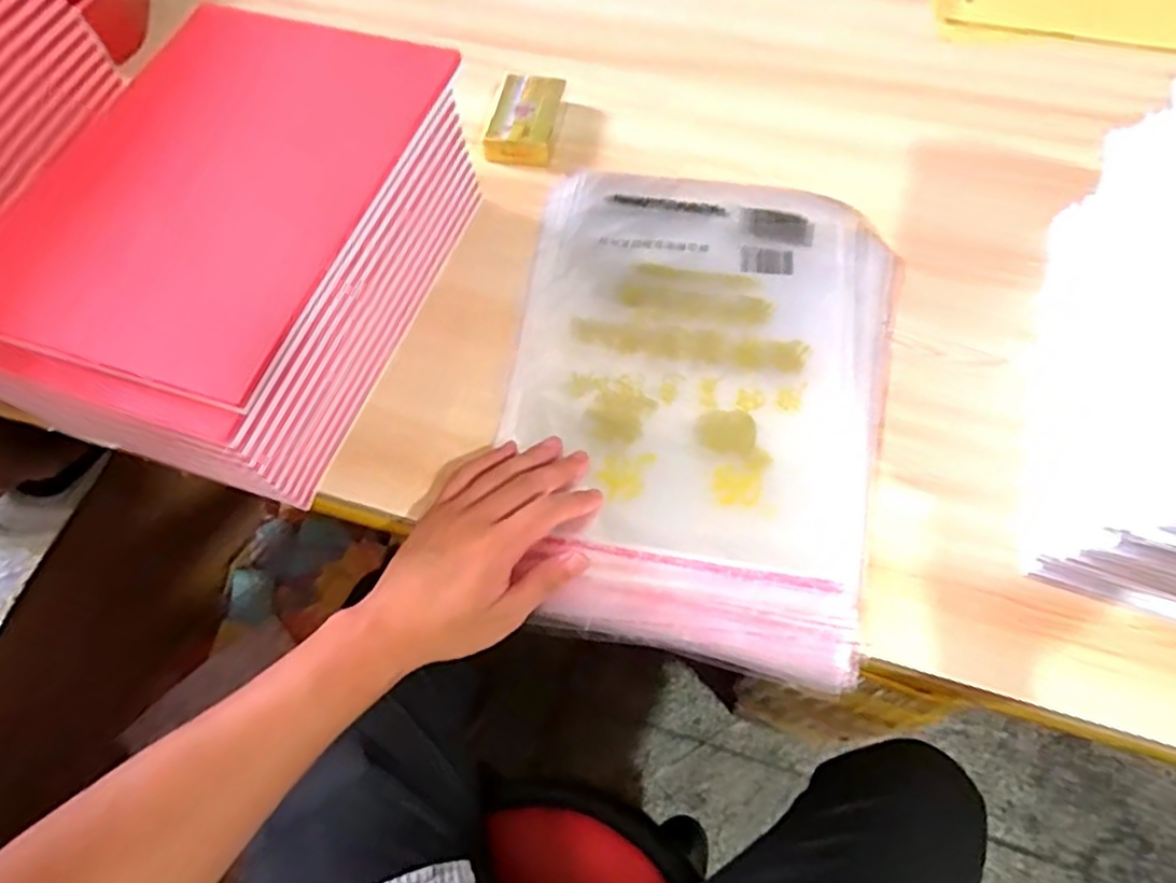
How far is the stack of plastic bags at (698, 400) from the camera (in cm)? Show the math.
Endpoints: (711, 181), (711, 665)
Real size ≈ 33.9 cm
Size in pixels = 665 - 181 = 484 px
Focal length ≈ 720 px
Depth = focal length · real size / size in pixels = 720 · 33.9 / 484 = 50.4 cm
